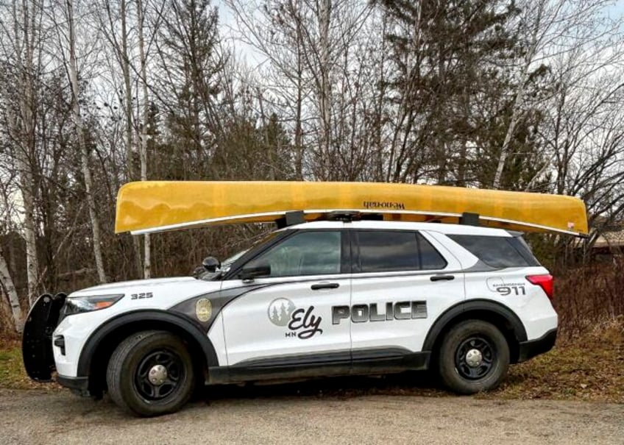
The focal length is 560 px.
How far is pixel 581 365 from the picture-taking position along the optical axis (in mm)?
7176

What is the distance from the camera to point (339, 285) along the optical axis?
5551mm

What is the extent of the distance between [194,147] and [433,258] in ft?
30.9

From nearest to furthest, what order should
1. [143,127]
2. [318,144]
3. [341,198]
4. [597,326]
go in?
[341,198], [597,326], [318,144], [143,127]

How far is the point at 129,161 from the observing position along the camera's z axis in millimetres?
13398

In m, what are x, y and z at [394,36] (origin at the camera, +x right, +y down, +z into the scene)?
(1.61, -3.65, 10.96)

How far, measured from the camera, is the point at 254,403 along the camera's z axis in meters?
5.64

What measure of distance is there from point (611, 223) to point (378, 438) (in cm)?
1579

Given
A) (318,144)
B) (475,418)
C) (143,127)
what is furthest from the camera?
(143,127)

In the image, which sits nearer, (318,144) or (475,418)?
(475,418)

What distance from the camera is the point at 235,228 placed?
1244 cm

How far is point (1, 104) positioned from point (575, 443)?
11307 mm

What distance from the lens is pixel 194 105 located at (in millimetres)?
12594

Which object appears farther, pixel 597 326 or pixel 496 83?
pixel 496 83

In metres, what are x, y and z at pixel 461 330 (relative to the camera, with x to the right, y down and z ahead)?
(1.57, 1.14, 5.88)

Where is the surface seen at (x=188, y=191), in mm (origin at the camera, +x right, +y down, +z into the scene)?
(-1271, -319, 5770)

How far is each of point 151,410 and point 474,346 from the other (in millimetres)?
3361

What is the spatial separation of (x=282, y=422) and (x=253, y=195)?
2.28 meters

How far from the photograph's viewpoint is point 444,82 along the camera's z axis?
1100cm

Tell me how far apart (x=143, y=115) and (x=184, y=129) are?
1582 mm

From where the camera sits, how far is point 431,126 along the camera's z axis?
37.0ft

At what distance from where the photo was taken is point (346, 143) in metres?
11.2

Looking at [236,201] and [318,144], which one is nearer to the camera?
[236,201]
